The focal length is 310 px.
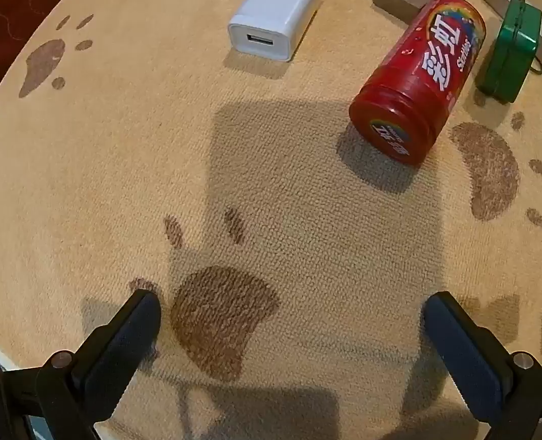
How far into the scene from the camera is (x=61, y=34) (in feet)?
0.48

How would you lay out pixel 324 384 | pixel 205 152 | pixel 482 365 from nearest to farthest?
pixel 482 365, pixel 324 384, pixel 205 152

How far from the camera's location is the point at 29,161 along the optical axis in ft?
0.41

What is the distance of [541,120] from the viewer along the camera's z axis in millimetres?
106

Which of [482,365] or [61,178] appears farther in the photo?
[61,178]

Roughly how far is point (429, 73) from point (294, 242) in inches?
2.97

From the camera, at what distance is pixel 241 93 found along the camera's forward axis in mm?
121

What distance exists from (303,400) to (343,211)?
0.225ft

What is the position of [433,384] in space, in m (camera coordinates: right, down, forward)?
(0.058, 0.061, 0.092)

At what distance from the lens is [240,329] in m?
0.10

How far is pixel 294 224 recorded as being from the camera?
0.355 ft

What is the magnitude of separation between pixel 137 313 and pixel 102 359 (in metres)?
0.02

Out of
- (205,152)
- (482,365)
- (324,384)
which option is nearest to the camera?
(482,365)

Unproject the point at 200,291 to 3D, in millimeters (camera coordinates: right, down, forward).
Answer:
(-25, 25, 106)

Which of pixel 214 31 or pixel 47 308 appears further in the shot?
pixel 214 31

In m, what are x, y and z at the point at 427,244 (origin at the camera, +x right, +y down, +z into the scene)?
(0.056, 0.009, 0.102)

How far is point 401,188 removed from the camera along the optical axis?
10.7 cm

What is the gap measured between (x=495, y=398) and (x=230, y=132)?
0.12m

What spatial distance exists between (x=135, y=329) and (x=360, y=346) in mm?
74

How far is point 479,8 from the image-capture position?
123mm

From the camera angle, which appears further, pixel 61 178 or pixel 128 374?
pixel 61 178

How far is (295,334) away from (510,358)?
0.225ft

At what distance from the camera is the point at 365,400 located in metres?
0.09
